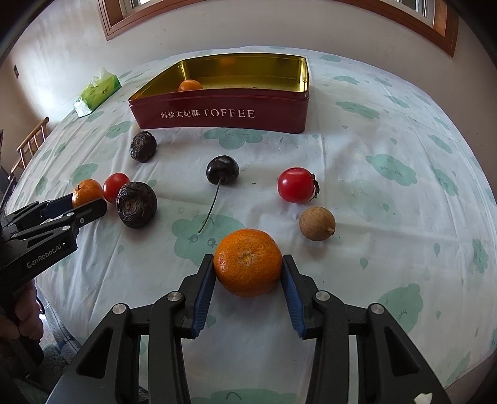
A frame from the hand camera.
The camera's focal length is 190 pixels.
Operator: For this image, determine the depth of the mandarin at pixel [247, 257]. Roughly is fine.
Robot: 10 cm
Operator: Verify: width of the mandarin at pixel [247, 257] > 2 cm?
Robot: yes
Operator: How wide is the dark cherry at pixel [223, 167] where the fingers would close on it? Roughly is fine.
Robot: 3 cm
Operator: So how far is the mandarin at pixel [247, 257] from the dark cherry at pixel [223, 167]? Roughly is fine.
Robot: 8 cm
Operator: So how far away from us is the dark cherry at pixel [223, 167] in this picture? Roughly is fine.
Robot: 15 cm
